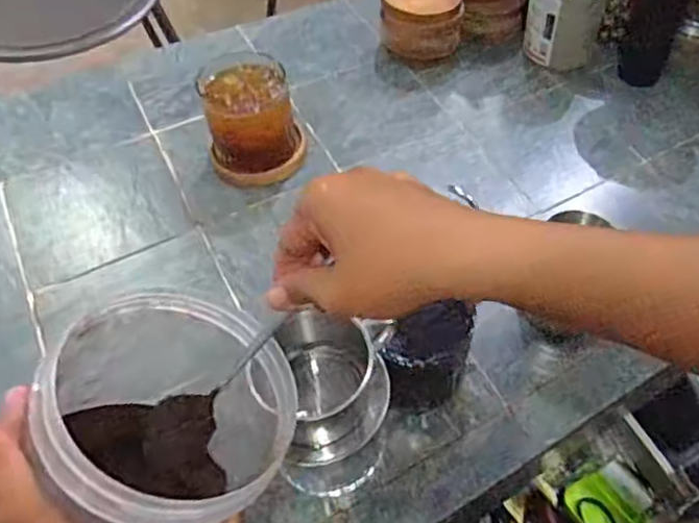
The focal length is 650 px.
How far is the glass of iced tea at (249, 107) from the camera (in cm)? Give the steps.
Edges: (233, 54), (263, 174)
True span ≈ 12.2 cm
Span in pixels = √((263 − 233)² + (174 − 54)²) = 124 px
Distance from the camera = focal length × true span ÷ span in pixels = 650 × 12.2 ÷ 124 = 64.0 cm
